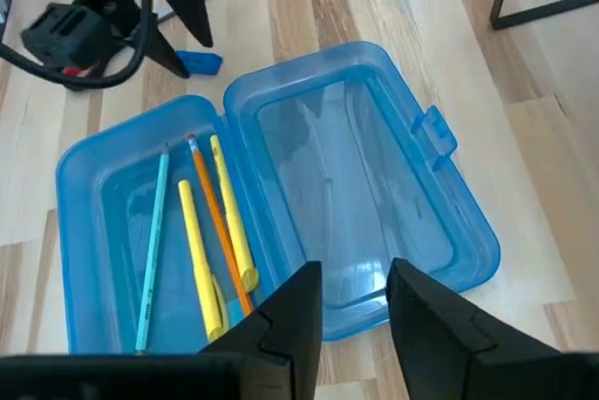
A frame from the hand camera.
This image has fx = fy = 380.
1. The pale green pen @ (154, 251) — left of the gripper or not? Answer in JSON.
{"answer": true}
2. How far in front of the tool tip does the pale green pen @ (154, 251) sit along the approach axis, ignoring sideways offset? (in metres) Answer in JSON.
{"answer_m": 0.166}
